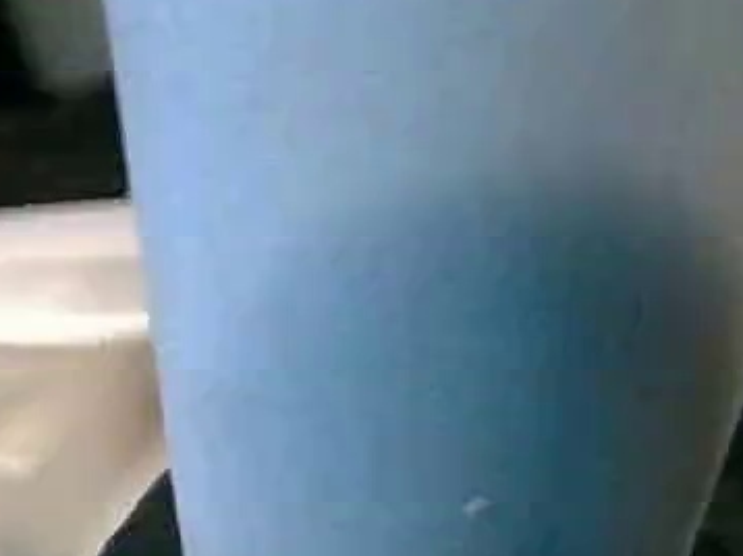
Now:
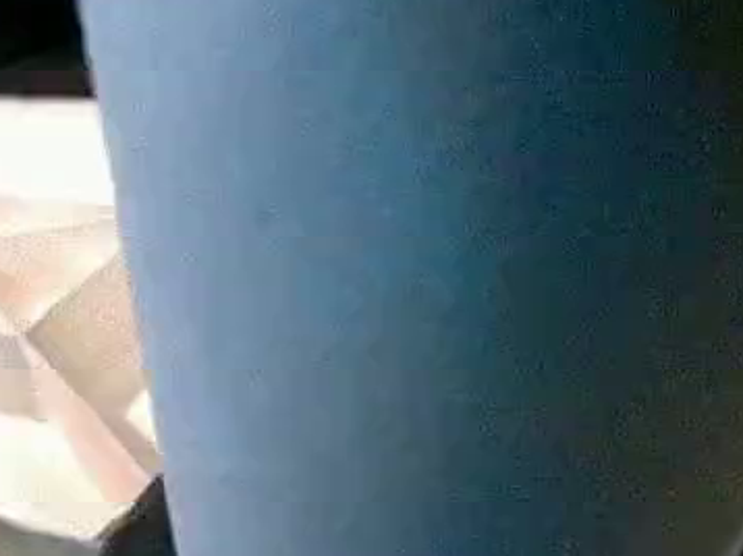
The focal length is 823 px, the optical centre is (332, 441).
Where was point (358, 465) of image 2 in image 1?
out of view
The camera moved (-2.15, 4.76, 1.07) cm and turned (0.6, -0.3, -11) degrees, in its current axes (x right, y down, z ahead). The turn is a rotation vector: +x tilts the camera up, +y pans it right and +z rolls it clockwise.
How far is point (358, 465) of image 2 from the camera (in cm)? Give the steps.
In image 1: out of view, so can't triangulate
Depth ≈ 4.8 cm
